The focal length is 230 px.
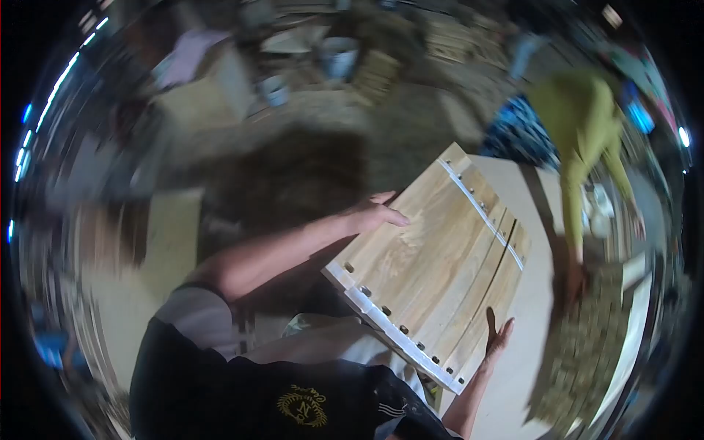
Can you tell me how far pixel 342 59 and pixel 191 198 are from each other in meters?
1.527

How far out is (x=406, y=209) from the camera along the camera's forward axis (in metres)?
0.391

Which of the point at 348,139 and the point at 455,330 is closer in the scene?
the point at 455,330

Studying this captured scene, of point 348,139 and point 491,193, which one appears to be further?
point 348,139

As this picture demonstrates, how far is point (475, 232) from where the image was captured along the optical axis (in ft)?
1.413

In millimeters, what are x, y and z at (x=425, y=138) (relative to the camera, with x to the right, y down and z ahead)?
(487, -592, 1435)

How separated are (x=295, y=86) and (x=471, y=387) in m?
1.925

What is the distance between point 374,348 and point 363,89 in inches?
66.51

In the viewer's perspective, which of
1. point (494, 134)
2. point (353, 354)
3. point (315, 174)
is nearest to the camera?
point (353, 354)

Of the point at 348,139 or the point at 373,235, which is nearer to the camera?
the point at 373,235

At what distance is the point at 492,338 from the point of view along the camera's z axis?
0.357m

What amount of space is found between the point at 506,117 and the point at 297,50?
167.1 centimetres

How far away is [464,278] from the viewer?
0.386 m

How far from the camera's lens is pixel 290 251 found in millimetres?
326

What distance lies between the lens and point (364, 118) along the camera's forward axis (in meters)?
1.491

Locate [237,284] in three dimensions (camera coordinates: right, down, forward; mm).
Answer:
(-162, 83, 272)

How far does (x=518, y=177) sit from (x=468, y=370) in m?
0.573

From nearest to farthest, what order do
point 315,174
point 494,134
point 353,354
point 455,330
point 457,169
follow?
point 353,354 → point 455,330 → point 457,169 → point 494,134 → point 315,174

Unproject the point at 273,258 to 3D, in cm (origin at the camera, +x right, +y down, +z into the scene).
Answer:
(-12.1, 5.1, 31.5)

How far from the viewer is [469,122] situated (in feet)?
4.808

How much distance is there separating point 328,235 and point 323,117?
1366 mm

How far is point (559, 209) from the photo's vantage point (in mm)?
504

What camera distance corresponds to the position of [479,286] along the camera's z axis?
0.389 meters
